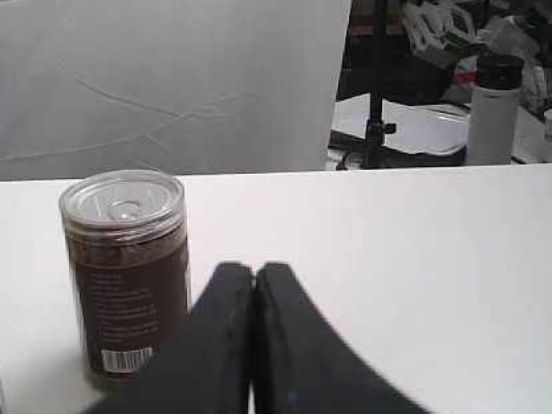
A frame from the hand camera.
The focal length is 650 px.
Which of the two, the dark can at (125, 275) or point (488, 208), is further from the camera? Point (488, 208)
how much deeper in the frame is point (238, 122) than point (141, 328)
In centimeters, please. 67.8 cm
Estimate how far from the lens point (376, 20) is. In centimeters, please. 93.4 cm
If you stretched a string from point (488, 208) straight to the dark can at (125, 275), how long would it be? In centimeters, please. 39.6 cm
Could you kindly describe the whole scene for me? A mostly bare white tabletop fills much of the view, with a dark, labelled container standing on its left side and dark gripper fingers reaching in from the bottom. Behind the table are a grey panel with scratch-like lines, a black pole and a light-coloured bottle with a black lid. Other assorted items are cluttered in the upper right background.
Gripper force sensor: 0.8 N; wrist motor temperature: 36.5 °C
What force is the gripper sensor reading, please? The gripper force sensor is reading 0.8 N.
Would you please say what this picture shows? A dark brown container with a clear lid stands on a white table, with the dark gripper fingers in front and some clutter in the background.
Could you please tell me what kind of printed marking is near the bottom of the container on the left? A black and white barcode
